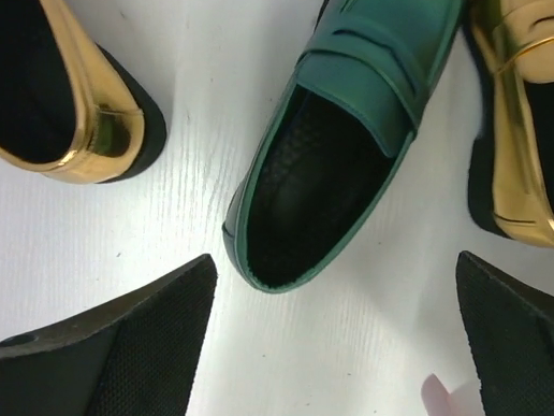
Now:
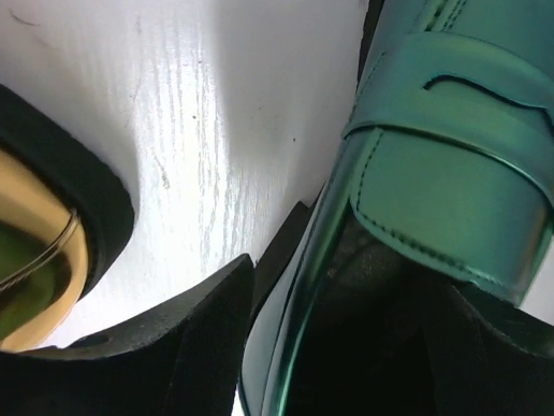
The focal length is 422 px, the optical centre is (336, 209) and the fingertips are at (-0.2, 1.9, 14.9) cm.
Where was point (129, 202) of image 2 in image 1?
[164, 127]
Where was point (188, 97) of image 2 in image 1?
[210, 69]
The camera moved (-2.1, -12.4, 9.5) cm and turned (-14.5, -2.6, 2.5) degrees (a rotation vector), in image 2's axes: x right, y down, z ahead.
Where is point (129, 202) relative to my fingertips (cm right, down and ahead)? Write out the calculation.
Match in image 1: (164, 127)
Lens distortion: small
Without the rotation = (164, 127) rotated by (14.5, 2.6, -2.5) degrees = (167, 19)
Parallax in y = 19 - 202 = -183 px
Pixels from centre = 19 - 209 = -190 px
Depth = (focal length × move down - pixels from centre × move ahead) / parallax = (422 × (-12.4) - (-190) × 9.5) / (-183) = (-5232.8 - (-1805)) / (-183) = -3427.8 / (-183) = 18.7 cm
Right of the camera = (x - centre x) × depth / focal length = (129 - 336) × 18.7 / 422 = -9.2 cm
Down from the camera = (y - centre y) × depth / focal length = (202 - 209) × 18.7 / 422 = -0.3 cm
From the fingertips = (right, down, depth) - fingertips = (-9.2, -0.3, 18.7) - (-0.2, 1.9, 14.9) = (-9.0, -2.2, 3.8) cm
Between the fingers? no
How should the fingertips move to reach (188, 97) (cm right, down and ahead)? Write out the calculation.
Match in image 1: (210, 69)
Lens distortion: small
Without the rotation = (210, 69) rotated by (14.5, 2.6, -2.5) degrees = (207, -54)
Parallax in y = -54 - 97 = -151 px
Pixels from centre = -54 - 209 = -263 px
Depth = (focal length × move down - pixels from centre × move ahead) / parallax = (422 × (-12.4) - (-263) × 9.5) / (-151) = (-5232.8 - (-2498.5)) / (-151) = -2734.3 / (-151) = 18.1 cm
Right of the camera = (x - centre x) × depth / focal length = (188 - 336) × 18.1 / 422 = -6.3 cm
Down from the camera = (y - centre y) × depth / focal length = (97 - 209) × 18.1 / 422 = -4.8 cm
From the fingertips = (right, down, depth) - fingertips = (-6.3, -4.8, 18.1) - (-0.2, 1.9, 14.9) = (-6.1, -6.7, 3.2) cm
Between the fingers? no
